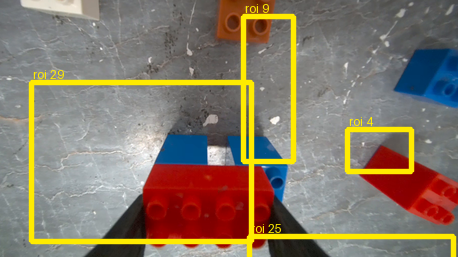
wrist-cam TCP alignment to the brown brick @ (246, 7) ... Right by 0.02 meters, up by 0.09 meters
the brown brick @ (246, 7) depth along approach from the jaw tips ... 0.05 meters
